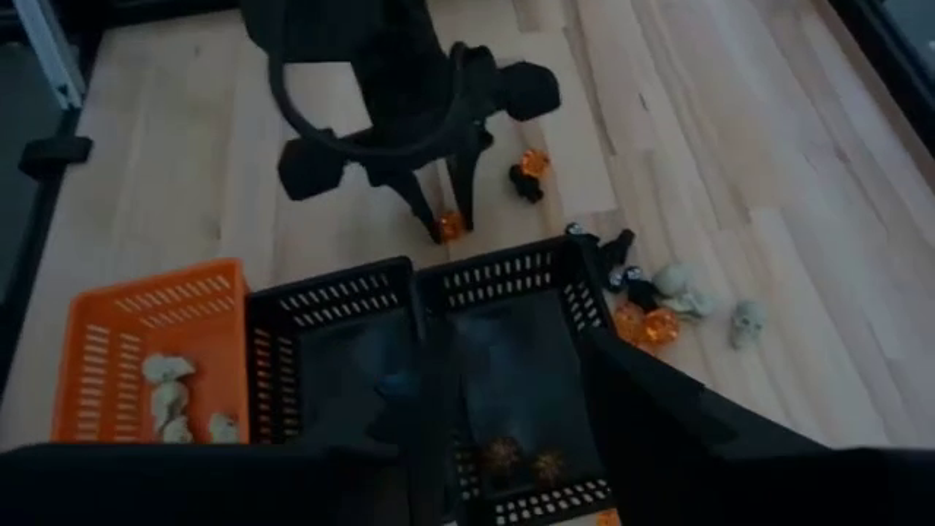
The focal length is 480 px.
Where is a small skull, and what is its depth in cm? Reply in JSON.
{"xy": [748, 322], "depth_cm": 31.7}
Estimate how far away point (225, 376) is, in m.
0.33
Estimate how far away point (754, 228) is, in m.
0.36
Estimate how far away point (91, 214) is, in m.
0.40
